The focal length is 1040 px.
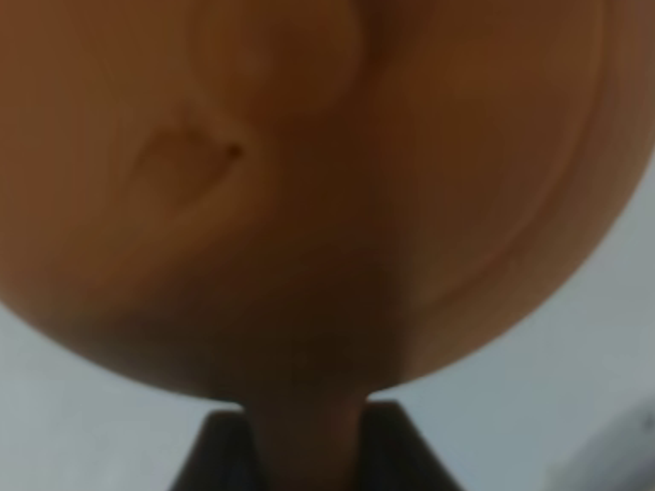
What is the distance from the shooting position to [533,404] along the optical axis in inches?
11.04

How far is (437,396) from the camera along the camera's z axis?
0.271 meters

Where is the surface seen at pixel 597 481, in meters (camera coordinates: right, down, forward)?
(0.073, 0.064, 0.295)

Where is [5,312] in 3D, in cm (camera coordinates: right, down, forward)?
(-7.2, 1.5, 23.1)

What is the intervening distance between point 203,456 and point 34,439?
150mm

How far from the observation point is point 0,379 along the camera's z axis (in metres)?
0.235

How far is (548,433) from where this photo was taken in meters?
0.285

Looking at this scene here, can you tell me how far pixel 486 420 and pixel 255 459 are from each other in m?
0.182

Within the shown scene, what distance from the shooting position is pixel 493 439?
0.919 feet

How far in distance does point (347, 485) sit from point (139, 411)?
146 mm

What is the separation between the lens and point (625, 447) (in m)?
0.294

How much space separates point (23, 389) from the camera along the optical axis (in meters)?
0.237

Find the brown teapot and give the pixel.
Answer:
[277,69]

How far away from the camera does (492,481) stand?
0.933 ft
